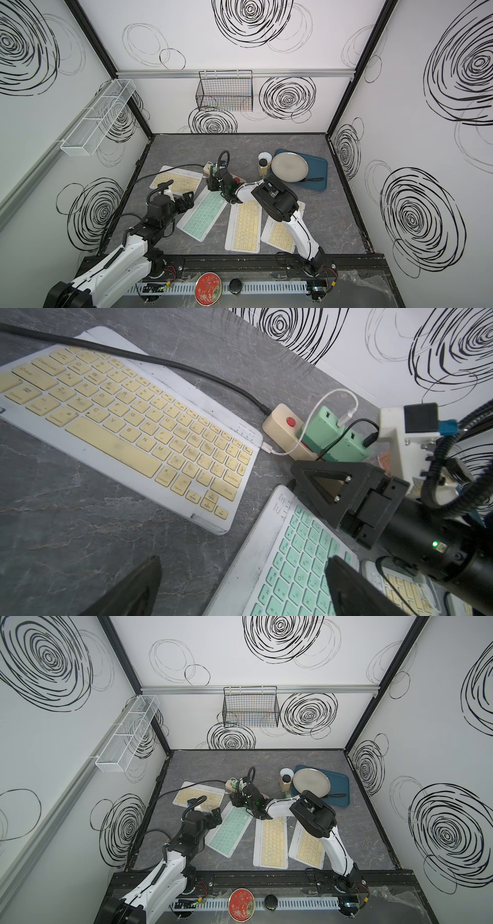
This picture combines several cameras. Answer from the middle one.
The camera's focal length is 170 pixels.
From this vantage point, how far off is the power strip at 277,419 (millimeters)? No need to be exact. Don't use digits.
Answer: Two hundred fifty millimetres.
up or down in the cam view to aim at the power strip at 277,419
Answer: Up.
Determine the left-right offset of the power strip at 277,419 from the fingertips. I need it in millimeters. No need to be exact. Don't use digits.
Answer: Right: forty-seven millimetres.
